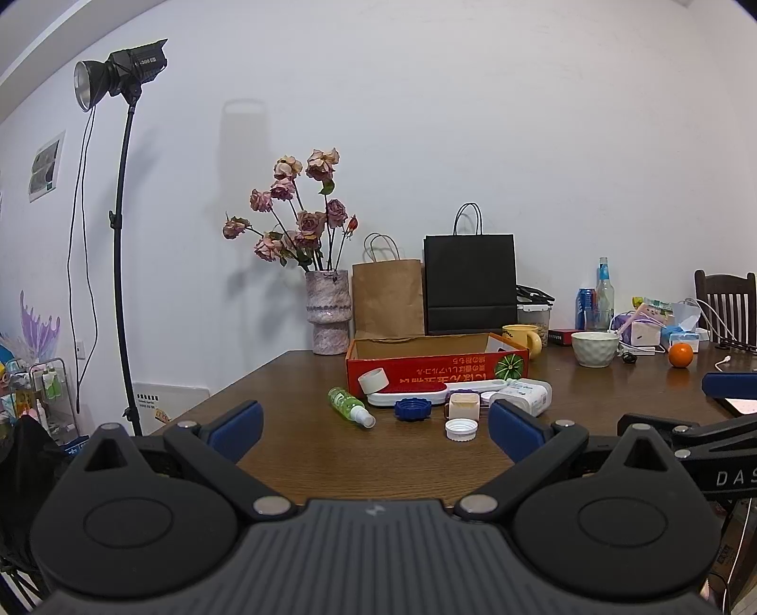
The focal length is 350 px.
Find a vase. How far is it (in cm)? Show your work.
Location: (330, 304)
Endpoints: (307, 313), (351, 311)
Size in pixels = √((351 - 307)² + (313 - 311)²) = 44 px
Real size ≈ 12.6 cm
Distance = focal length · real size / size in pixels = 350 · 12.6 / 44 = 100.2 cm
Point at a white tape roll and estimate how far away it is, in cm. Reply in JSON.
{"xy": [372, 381], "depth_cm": 55.7}
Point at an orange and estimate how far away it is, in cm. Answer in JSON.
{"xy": [679, 355], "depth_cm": 56.9}
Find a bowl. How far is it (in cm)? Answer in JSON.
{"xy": [595, 349], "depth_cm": 66.4}
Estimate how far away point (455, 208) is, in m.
1.040
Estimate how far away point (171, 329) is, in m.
1.180
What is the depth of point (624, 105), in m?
0.919
